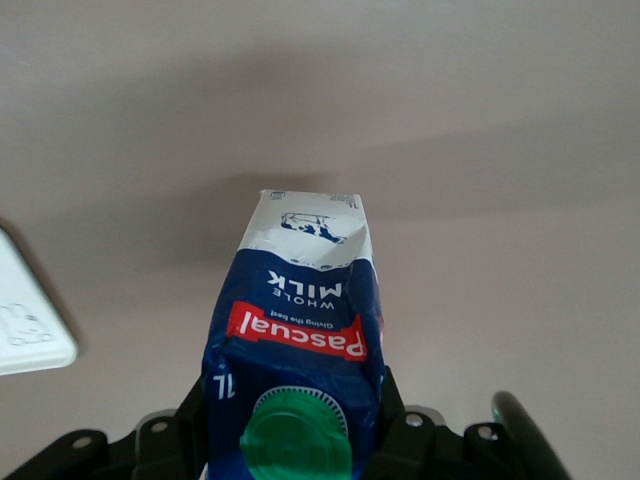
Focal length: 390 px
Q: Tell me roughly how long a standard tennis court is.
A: A standard tennis court is about 23.77 metres long.
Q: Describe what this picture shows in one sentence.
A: A blue and white Pascual whole milk carton with a green cap appears upside down between dark gripper parts, against a plain pale surface with a white object at the left edge.
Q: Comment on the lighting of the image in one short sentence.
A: The lighting is rather dim, with soft shadows on the pale surface.
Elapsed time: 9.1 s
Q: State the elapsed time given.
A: 9.1 seconds
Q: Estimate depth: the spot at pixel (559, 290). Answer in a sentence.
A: The distance from the camera to the spot at pixel (559, 290) comes out to 17.8 in.
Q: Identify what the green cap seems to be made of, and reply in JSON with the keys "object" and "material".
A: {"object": "green cap", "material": "plastic"}
